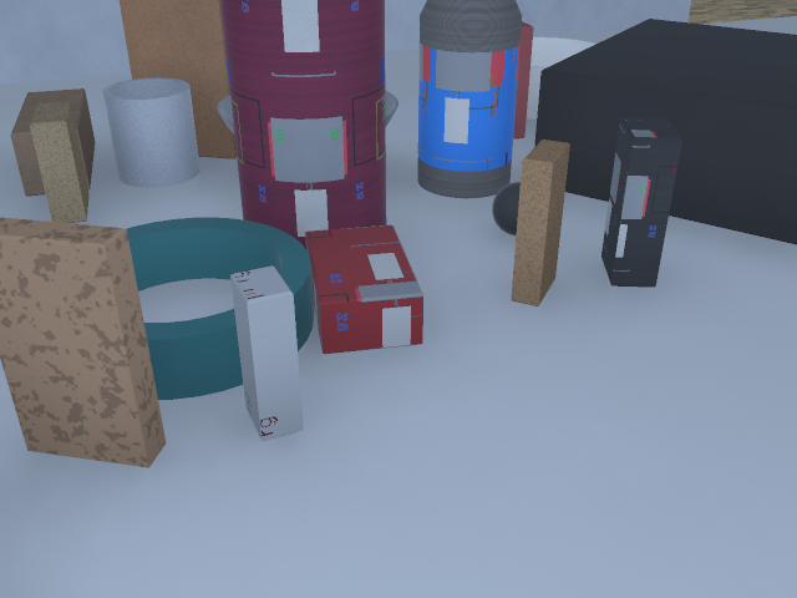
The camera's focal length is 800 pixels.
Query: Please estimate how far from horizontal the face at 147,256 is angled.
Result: 90°
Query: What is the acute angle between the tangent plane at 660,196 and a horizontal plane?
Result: 90°
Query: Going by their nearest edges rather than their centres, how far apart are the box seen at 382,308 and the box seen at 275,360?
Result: 2.8cm
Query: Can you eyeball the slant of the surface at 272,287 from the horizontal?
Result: 0°
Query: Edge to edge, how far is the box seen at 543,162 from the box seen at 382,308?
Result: 4.2cm
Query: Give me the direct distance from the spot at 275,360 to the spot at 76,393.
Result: 5.7cm
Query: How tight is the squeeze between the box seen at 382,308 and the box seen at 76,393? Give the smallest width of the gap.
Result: 6.7cm
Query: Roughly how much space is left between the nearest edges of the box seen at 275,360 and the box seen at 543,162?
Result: 10.7cm
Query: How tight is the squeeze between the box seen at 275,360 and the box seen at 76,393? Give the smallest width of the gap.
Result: 2.7cm
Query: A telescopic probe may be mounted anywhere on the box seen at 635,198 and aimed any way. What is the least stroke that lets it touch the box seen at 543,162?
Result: 2.3cm
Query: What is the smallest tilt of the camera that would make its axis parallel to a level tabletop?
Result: 30°
